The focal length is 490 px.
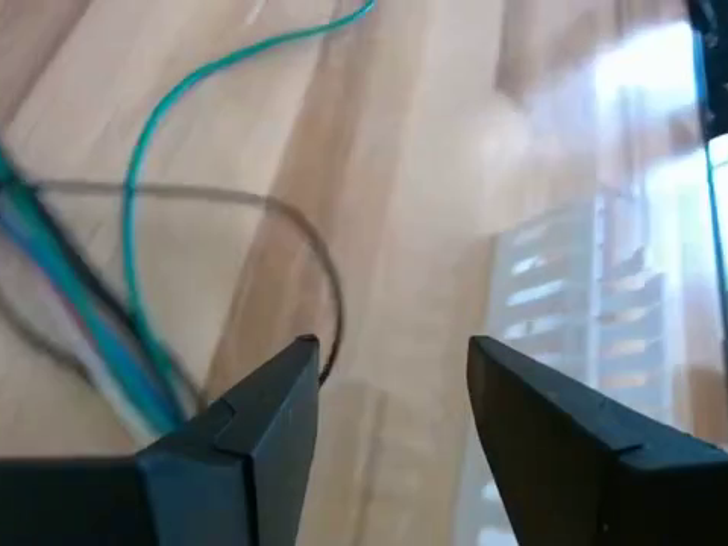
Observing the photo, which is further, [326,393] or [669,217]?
[669,217]

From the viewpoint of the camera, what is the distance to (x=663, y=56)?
40.0 centimetres

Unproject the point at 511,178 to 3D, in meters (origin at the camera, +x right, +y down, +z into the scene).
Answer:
(0.071, -0.046, 0.237)

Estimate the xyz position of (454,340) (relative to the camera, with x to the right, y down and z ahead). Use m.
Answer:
(0.035, 0.026, 0.189)

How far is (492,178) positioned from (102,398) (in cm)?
18.2

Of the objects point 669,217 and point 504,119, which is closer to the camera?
point 504,119

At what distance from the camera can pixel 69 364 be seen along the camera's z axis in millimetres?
115

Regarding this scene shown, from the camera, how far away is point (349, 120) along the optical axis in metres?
0.19

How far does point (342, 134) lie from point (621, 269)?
0.604ft

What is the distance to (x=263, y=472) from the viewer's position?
0.06 meters

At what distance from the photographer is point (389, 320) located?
6.84 inches

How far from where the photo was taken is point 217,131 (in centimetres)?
15.4

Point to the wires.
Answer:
[37,244]

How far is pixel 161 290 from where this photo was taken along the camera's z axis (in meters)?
0.13

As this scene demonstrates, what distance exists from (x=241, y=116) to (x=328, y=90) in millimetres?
40

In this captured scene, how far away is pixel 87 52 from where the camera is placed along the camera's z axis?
0.448 ft

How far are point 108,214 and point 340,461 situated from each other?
97 millimetres

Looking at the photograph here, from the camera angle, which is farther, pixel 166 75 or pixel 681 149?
pixel 681 149
